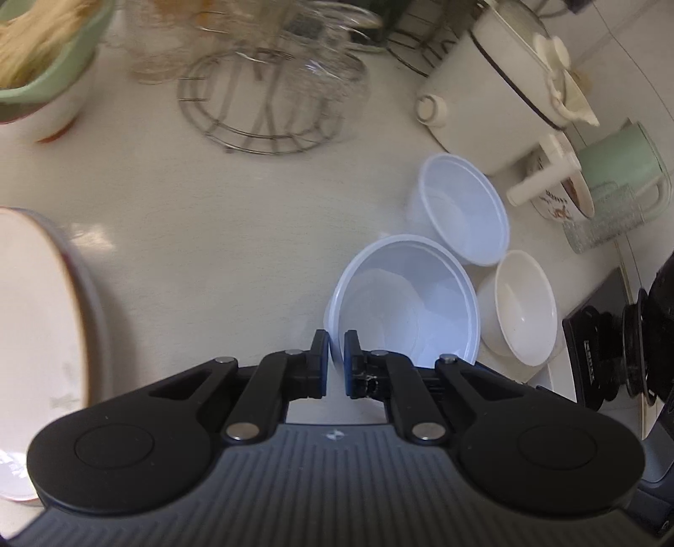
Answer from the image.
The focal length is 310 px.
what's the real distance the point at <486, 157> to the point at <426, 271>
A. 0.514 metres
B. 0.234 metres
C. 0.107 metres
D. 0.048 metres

B

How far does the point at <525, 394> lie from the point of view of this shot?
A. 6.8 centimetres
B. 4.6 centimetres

A

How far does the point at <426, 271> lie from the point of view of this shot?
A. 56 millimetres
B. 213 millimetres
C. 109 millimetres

B

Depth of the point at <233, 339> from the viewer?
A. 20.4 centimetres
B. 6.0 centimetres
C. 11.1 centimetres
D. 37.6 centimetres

A

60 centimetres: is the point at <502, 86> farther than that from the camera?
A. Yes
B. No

B

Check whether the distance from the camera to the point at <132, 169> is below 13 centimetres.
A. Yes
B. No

B

